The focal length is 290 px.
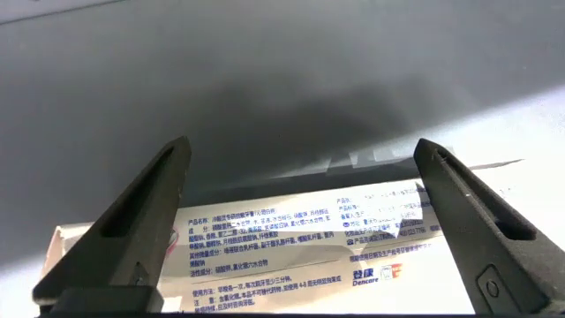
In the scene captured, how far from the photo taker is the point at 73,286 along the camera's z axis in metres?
0.065

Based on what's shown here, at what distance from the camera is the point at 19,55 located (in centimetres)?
18.5

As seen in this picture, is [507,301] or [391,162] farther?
[391,162]

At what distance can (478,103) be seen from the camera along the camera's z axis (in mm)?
189

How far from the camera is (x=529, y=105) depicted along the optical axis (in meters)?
0.190

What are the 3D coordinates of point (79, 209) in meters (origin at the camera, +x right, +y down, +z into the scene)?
(-0.114, 0.026, 0.163)

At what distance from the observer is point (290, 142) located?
17.7 cm

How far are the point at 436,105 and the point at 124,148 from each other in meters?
0.196

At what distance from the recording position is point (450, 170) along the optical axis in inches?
4.04

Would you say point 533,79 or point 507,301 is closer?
point 507,301

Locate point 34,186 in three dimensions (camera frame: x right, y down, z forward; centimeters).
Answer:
(-14.1, 1.3, 16.5)

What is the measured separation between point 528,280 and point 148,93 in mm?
195

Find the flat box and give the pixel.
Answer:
(300, 243)

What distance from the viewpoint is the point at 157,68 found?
0.186 m

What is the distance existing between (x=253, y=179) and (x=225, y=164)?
0.019 metres

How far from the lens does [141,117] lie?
17.7 cm

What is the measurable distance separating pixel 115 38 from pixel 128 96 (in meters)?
0.045

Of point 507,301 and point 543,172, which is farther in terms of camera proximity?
point 543,172
